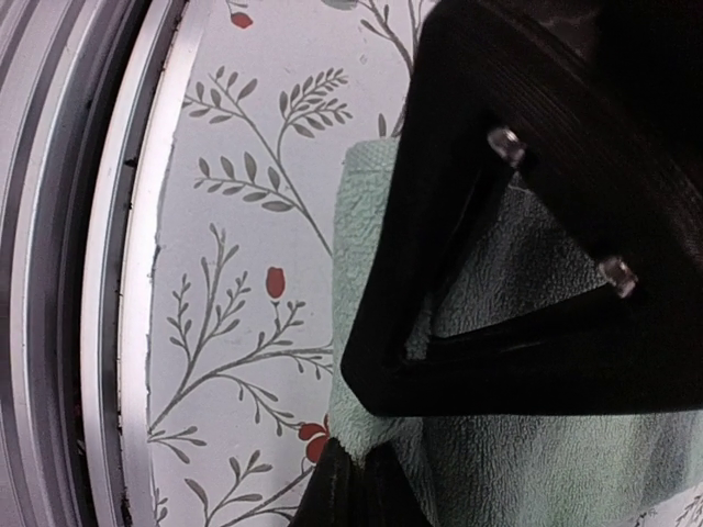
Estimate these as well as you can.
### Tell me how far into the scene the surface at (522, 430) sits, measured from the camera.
4.1 inches

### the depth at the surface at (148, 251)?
3.8 inches

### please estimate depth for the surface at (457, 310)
3.9 inches

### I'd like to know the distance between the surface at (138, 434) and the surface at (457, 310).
4.2 inches

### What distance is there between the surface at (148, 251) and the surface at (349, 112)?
2.8 inches

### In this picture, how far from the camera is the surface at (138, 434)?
3.8 inches

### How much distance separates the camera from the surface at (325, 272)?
4.1 inches

